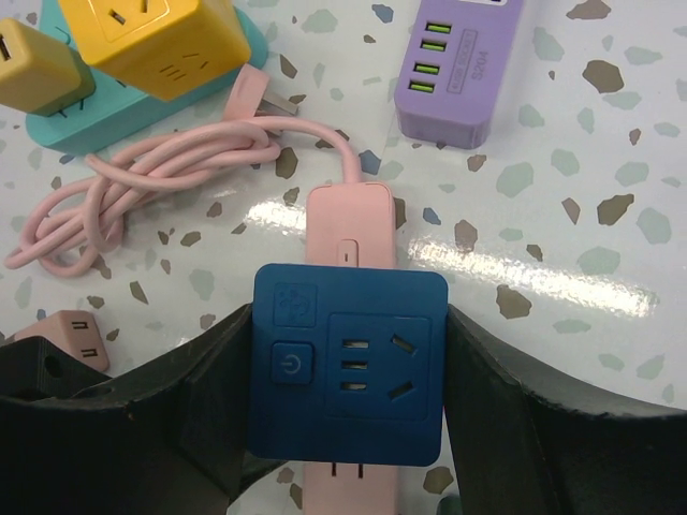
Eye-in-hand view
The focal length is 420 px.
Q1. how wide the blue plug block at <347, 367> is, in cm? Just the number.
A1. 5.6

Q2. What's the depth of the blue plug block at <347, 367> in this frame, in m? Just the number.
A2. 0.124

